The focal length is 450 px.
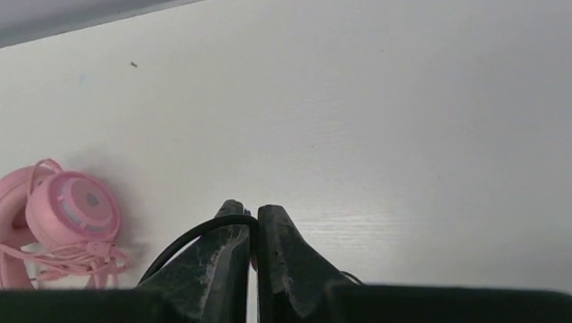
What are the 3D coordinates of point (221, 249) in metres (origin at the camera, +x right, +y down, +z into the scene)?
(-0.014, 0.019, 0.097)

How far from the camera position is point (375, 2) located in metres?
0.491

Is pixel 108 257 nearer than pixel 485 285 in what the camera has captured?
No

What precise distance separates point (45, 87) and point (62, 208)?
24.1 centimetres

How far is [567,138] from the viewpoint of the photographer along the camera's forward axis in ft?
1.364

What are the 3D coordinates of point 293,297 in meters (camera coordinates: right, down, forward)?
(0.001, 0.021, 0.069)

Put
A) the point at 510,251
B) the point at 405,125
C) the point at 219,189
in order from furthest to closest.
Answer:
the point at 219,189, the point at 405,125, the point at 510,251

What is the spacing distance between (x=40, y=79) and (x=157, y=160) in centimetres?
24.3

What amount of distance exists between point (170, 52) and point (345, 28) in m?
0.223

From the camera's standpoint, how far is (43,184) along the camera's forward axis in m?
0.473

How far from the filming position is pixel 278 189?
48.9 cm

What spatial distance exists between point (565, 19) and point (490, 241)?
0.222 m

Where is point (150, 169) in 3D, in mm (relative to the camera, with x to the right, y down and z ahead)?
(-167, 10, 542)

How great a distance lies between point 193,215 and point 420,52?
0.305m

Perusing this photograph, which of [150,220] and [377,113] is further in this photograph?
[150,220]

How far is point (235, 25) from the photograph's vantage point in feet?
1.769

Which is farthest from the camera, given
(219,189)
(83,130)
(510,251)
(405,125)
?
(83,130)

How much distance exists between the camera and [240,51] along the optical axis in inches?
20.90

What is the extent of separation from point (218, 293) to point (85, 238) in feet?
1.441

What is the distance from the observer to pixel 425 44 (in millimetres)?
467

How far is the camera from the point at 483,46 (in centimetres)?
45.0

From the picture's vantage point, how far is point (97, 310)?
32mm

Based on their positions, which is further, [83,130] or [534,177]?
[83,130]
